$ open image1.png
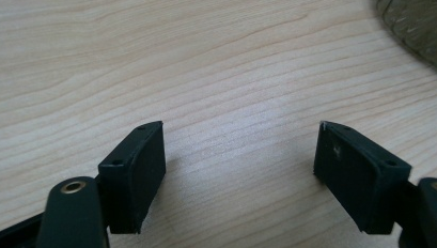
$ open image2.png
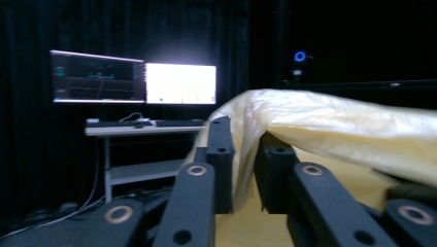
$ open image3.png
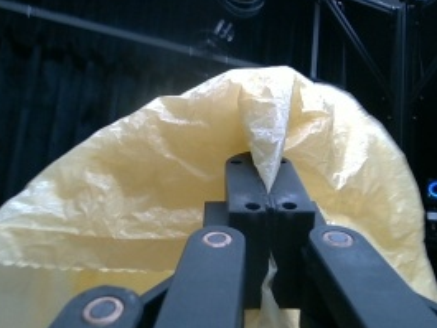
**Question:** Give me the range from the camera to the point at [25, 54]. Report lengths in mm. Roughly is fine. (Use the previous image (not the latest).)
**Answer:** Estimated at 1576 mm.

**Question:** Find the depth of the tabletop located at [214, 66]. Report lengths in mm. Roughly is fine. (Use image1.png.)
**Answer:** It's 136 mm away.

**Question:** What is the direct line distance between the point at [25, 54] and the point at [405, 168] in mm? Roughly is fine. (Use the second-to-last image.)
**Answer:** Somewhere around 2138 mm.

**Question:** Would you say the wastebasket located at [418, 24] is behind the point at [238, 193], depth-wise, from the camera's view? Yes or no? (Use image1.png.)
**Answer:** yes

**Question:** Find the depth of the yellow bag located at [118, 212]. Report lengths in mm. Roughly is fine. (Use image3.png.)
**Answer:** Depth: 133 mm.

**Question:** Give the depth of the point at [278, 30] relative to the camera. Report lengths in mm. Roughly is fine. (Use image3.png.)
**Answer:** 2331 mm.

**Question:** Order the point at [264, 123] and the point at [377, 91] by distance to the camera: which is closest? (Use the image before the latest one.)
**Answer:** The point at [264, 123], it seems.

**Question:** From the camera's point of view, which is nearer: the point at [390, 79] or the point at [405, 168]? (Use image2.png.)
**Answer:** It's the point at [405, 168].

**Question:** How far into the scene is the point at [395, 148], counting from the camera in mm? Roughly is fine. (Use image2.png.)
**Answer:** Around 94 mm.

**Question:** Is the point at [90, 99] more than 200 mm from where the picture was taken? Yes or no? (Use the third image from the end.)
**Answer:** no

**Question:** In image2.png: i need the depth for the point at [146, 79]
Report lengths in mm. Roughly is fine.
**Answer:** Estimated at 1789 mm.

